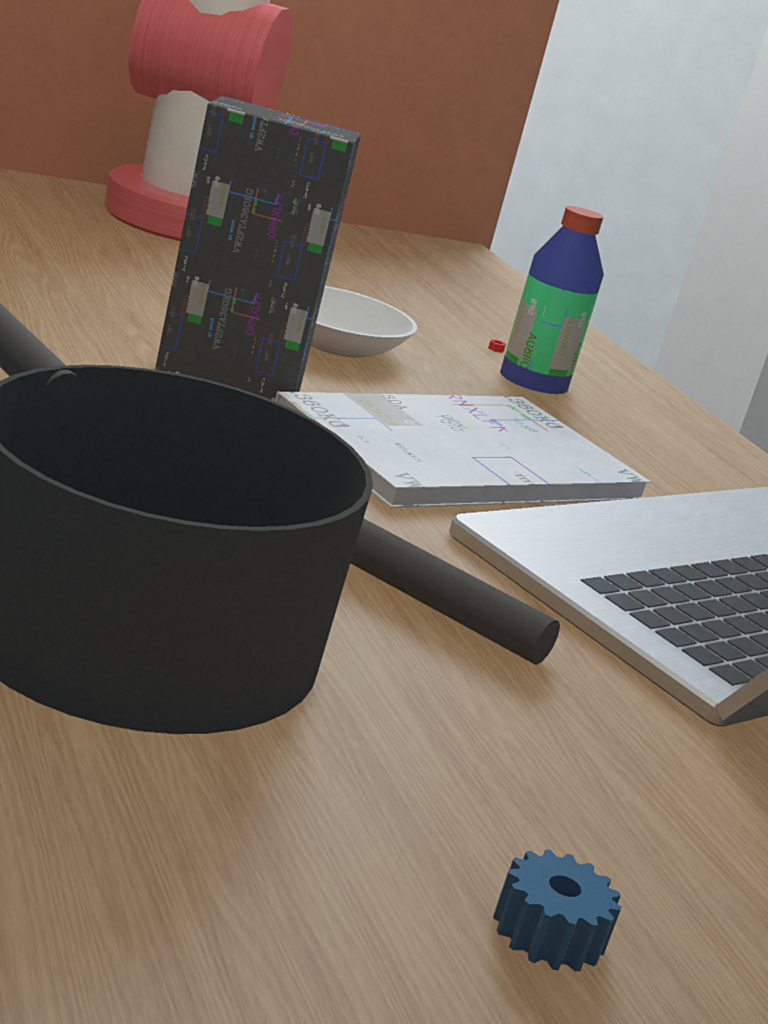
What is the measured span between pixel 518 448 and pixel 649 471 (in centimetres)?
11.9

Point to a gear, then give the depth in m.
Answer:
(557, 910), 0.540 m

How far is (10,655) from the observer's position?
0.618 meters

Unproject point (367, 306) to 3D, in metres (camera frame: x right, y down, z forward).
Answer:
(-0.013, -0.162, 1.205)

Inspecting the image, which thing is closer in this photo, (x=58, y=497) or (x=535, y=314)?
(x=58, y=497)

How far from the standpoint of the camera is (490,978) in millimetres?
531

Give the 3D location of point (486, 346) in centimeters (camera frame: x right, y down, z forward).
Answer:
(8.5, -13.7, 126.8)

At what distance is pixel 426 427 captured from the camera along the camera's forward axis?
39.46 inches

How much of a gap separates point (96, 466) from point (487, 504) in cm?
28.8

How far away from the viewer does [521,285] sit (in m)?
1.501

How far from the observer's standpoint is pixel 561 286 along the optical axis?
1.154m

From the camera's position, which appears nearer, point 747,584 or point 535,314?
point 747,584

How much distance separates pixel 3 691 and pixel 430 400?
1.633 ft

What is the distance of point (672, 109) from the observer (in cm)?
320.7

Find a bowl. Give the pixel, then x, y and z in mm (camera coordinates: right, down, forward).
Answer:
[359, 320], at (-19, -150, 1201)

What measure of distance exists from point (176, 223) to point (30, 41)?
0.743 ft

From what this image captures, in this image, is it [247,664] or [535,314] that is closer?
[247,664]

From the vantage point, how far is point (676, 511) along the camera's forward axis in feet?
3.209

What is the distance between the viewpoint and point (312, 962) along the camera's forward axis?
0.515 meters
